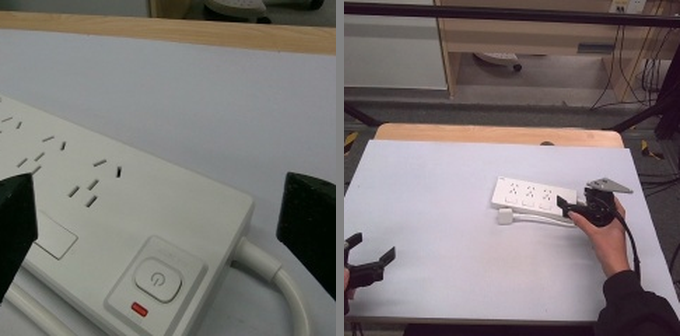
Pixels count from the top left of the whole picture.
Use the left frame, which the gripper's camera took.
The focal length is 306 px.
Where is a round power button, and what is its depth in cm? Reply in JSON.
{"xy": [154, 278], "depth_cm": 12.5}
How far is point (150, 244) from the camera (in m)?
0.136
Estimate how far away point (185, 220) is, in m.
0.143
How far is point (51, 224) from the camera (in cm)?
15.0
